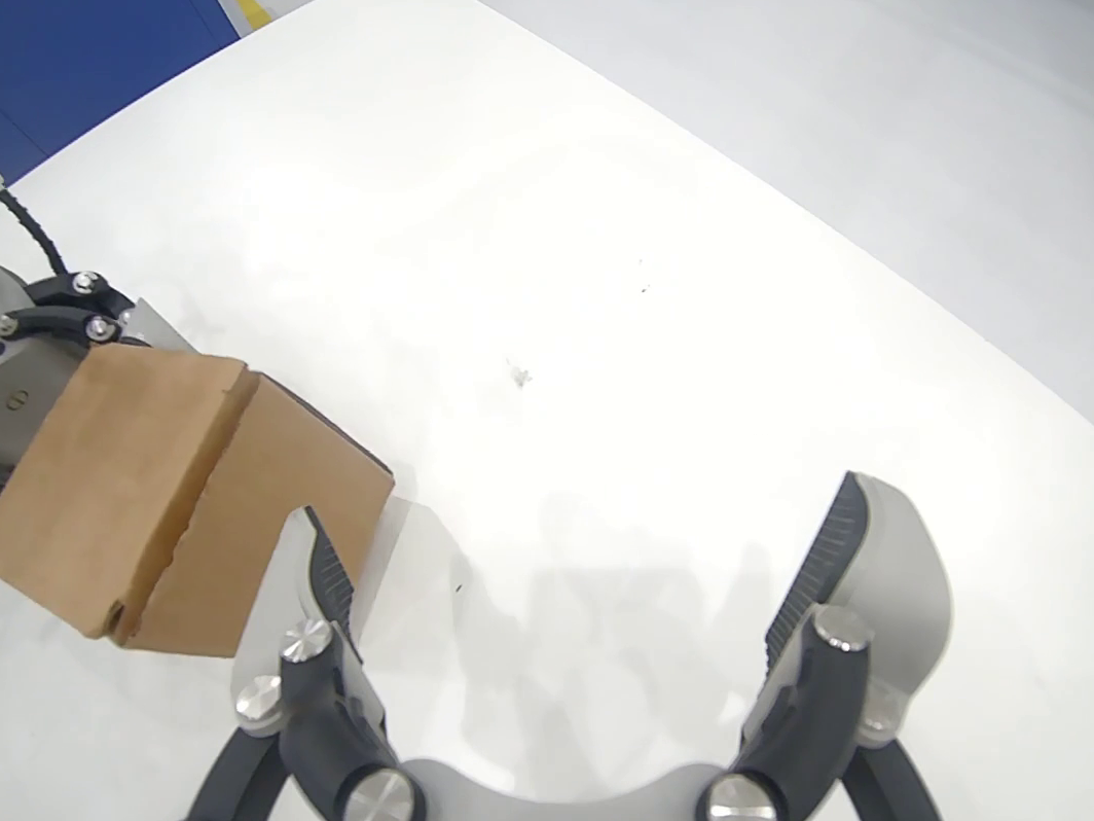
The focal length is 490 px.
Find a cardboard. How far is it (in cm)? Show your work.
Position in the image: (139, 518)
Edge pixels: (109, 637), (276, 384)
Span in pixels = sqrt((276 - 109)**2 + (637 - 384)**2) = 303 px
Physical span ~ 7.8 cm
Depth = focal length * physical span / span in pixels = 490 * 7.8 / 303 = 12.6 cm
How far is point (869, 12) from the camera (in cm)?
145.6
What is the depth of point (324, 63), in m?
0.396
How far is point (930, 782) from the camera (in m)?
0.159
